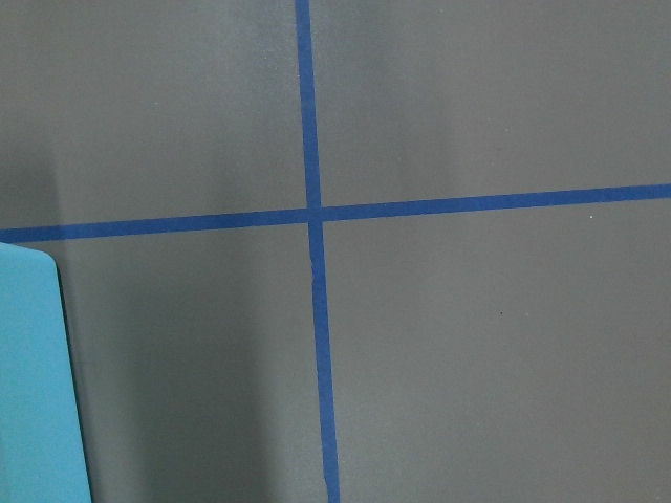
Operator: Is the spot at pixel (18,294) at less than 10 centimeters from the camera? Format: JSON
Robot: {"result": false}
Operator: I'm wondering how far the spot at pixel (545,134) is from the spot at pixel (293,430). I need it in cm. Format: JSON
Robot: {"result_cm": 27.0}
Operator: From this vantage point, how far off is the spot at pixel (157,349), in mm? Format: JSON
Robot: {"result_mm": 329}
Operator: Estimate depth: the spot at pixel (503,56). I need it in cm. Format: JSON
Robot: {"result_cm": 33.9}
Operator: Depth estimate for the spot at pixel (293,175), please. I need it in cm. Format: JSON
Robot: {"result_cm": 33.3}
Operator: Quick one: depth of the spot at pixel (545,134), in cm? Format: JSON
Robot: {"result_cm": 33.9}
